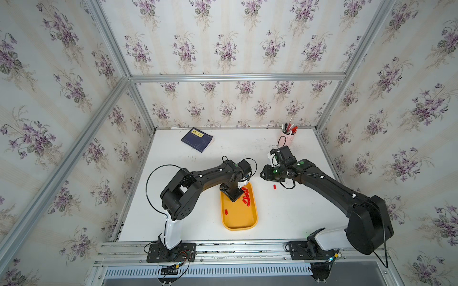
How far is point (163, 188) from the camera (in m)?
0.52
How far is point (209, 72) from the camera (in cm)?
97.6
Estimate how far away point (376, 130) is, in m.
0.82
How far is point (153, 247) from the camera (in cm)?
75.7
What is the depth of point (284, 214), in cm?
85.6
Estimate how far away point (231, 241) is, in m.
0.78
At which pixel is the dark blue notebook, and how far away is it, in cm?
(200, 140), 114.3 cm
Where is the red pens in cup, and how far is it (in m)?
(288, 128), 1.086 m
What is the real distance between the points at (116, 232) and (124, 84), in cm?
73.8
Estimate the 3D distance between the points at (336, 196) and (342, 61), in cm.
79.1
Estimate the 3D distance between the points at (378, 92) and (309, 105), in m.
0.37
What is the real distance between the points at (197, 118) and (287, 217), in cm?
81.9
